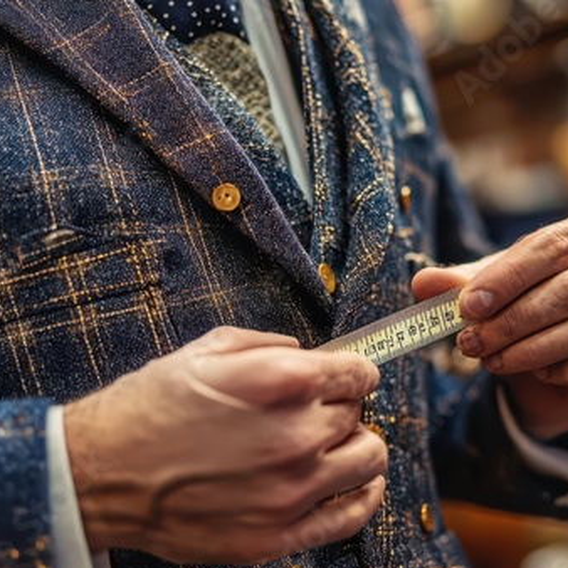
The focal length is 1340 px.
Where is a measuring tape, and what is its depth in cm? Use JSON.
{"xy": [404, 330], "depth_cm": 52.3}
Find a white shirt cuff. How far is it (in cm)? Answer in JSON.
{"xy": [563, 456], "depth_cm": 65.2}
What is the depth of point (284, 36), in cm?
61.1
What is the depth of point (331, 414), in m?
0.46
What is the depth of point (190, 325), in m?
0.53
